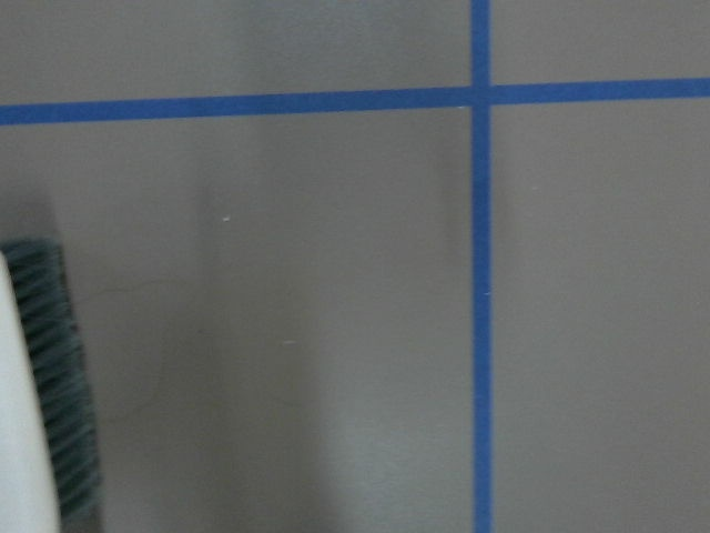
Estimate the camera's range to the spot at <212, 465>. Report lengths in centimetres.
27.8 cm
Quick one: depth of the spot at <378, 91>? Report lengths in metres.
0.267 m
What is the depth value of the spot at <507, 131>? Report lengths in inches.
10.6 in
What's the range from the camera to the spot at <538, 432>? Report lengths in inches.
11.0 in
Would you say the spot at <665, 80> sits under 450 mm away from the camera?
yes
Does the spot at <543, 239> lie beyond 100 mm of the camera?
yes
